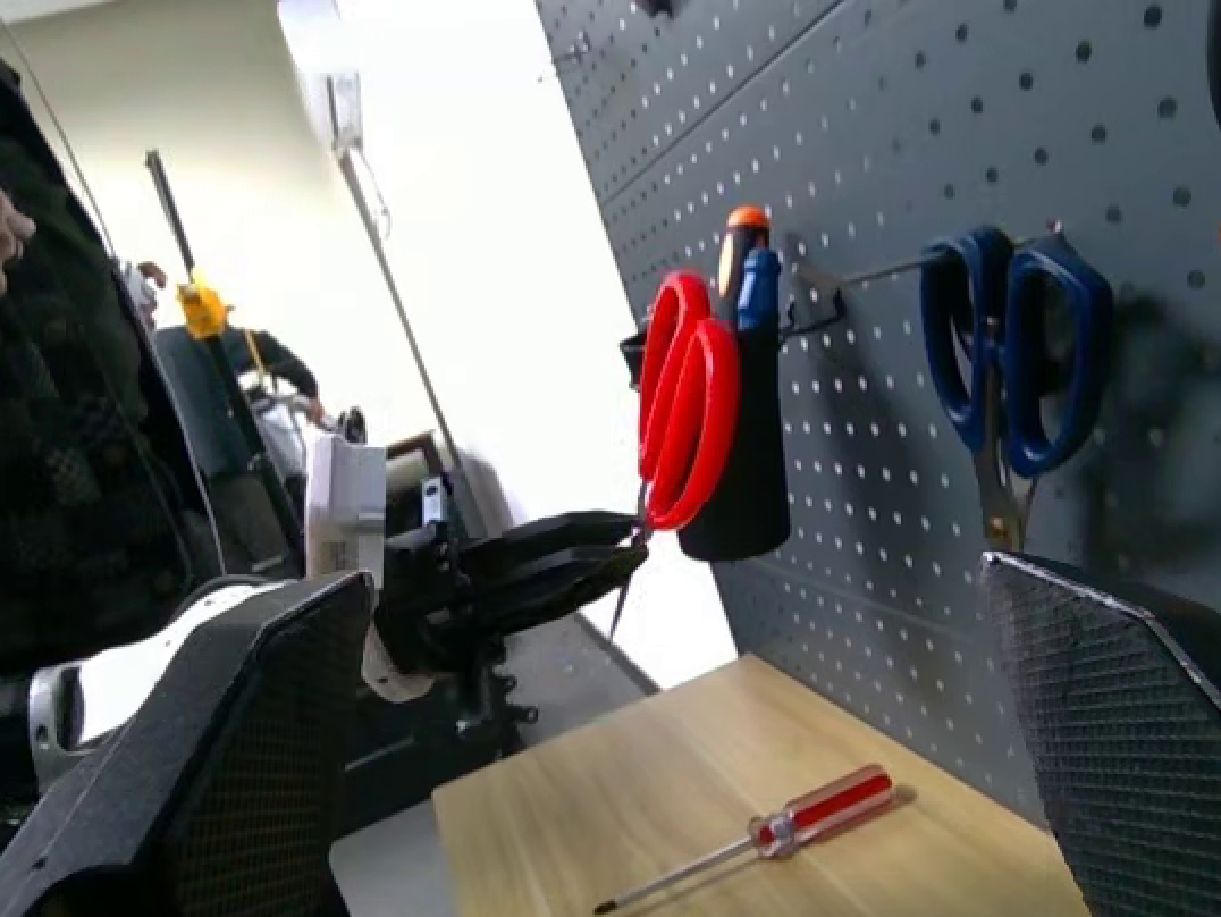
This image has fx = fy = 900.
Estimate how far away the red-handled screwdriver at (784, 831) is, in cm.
50.9
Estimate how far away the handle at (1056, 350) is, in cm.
28.2
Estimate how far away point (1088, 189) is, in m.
0.284
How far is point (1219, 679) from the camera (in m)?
0.068
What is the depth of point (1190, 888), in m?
0.069
